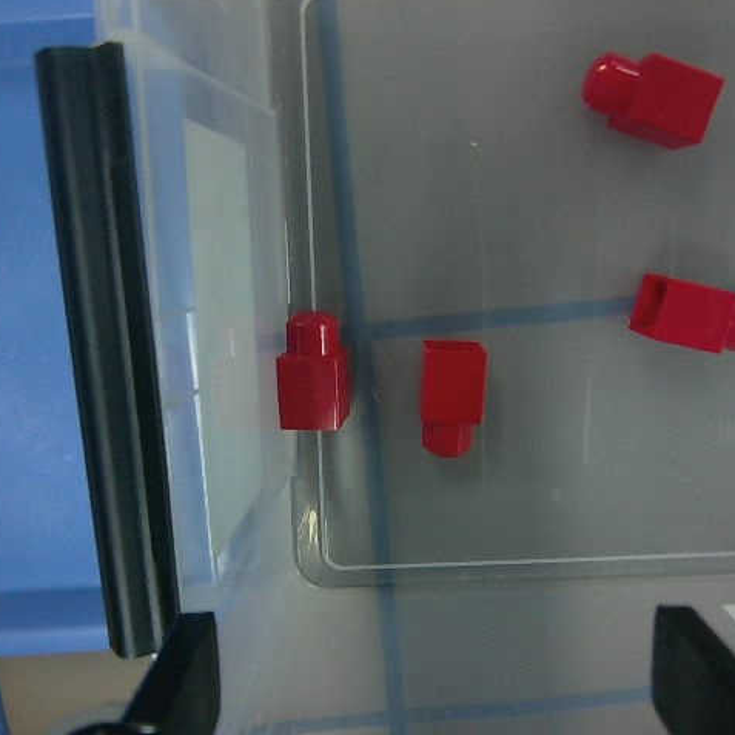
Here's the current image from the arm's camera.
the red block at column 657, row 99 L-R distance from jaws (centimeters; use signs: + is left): -11.8
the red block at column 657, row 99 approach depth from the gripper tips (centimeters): 18.8
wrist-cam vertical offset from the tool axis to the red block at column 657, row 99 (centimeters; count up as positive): +16.3
